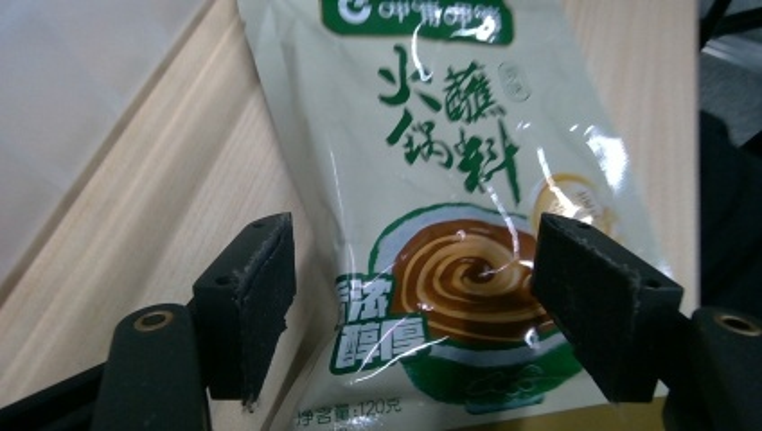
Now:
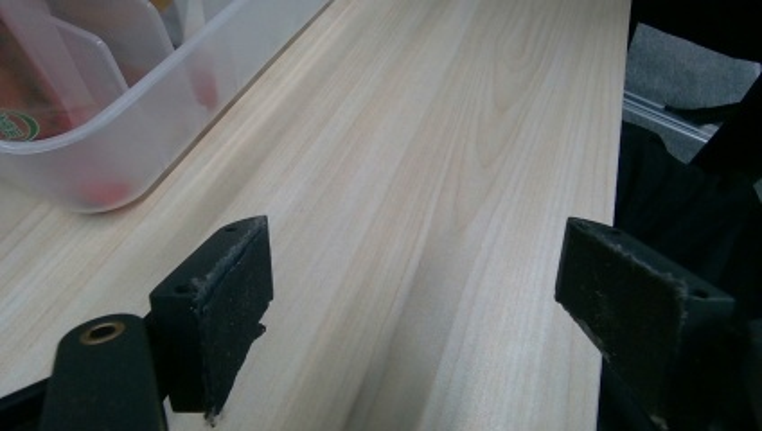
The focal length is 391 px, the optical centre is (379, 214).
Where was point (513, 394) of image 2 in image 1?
out of view
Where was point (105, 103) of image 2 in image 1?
out of view
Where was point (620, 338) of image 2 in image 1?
on the gripper
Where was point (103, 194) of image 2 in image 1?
out of view
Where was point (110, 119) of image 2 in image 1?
out of view
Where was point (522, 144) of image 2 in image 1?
hidden
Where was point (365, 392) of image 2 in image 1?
out of view
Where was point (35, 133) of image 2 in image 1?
out of view
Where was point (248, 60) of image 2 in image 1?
[0, 229]
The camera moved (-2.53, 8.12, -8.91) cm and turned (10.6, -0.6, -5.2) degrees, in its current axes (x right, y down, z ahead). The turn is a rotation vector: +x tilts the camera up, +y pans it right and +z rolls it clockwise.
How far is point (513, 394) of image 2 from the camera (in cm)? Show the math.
Same point in image 1: out of view, so can't triangulate
Depth: about 14.2 cm
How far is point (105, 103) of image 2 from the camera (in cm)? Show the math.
Same point in image 1: out of view, so can't triangulate
Depth: about 12.6 cm
